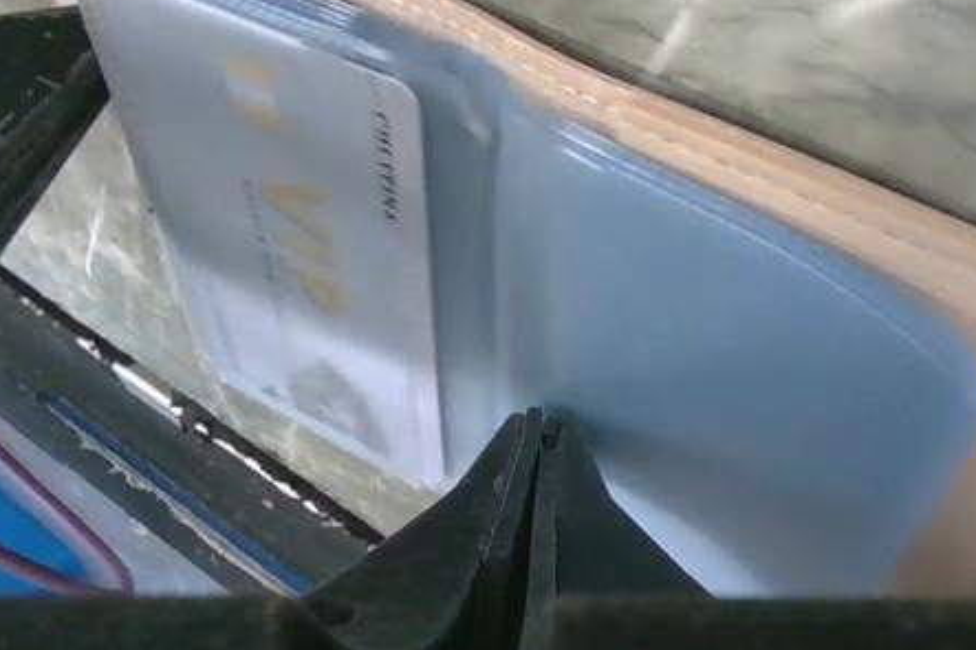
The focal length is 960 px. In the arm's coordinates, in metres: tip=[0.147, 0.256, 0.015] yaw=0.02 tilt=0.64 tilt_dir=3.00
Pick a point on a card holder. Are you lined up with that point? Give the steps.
Card holder: at (772, 388)
Where the gripper would land if lowered vertically: (542, 432)
Gap right in the image ≈ 0.034 m
Gap up in the image ≈ 0.030 m
Image right, in the arm's axes = (cos(yaw), sin(yaw)) = (cos(0.02), sin(0.02)) = (1.000, 0.020)
Image up, in the arm's axes = (-sin(yaw), cos(yaw)) = (-0.020, 1.000)
Move = gap right · image right + gap up · image up = 0.034 · (1.000, 0.020) + 0.030 · (-0.020, 1.000) = (0.033, 0.031) m
Target = tip + move = (0.147, 0.256) + (0.033, 0.031) = (0.180, 0.287) m
Distance to move = √(0.033² + 0.031²) = 0.045 m
Lined up (within 0.02 m)? 0.045 ≥ 0.02, so no
